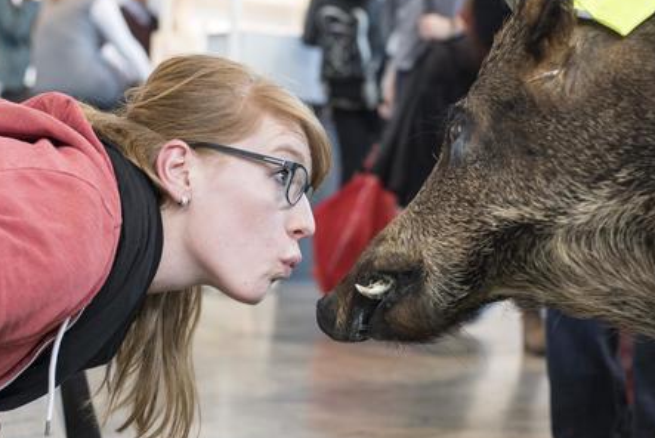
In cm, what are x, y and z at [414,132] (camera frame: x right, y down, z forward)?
(33, -33, 538)

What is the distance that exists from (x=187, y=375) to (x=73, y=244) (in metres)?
0.72

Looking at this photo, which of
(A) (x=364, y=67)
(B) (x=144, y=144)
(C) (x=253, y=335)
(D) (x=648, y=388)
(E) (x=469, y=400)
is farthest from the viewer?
(A) (x=364, y=67)

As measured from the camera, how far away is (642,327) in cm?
221

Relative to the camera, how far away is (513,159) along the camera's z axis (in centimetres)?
226

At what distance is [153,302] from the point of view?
2501mm

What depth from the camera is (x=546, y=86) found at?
220cm

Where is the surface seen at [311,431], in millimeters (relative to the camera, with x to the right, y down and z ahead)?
(-48, 621, 4124)

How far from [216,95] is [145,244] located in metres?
0.31

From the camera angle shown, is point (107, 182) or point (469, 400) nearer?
point (107, 182)

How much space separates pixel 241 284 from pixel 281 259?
0.26ft

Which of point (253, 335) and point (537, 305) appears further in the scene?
point (253, 335)

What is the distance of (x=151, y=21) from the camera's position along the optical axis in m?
8.45

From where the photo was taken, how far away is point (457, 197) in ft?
7.67

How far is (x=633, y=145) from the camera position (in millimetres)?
2073

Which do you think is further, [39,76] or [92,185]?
[39,76]

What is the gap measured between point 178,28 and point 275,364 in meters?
4.00

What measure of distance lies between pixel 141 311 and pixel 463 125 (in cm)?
66

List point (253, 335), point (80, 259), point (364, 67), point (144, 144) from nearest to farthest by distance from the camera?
point (80, 259), point (144, 144), point (253, 335), point (364, 67)

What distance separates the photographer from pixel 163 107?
2.30 metres

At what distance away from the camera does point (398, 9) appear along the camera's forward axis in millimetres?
6429

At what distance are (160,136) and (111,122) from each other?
0.09m

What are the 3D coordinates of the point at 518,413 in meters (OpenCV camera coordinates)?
(0.61, 0.63, 4.53)
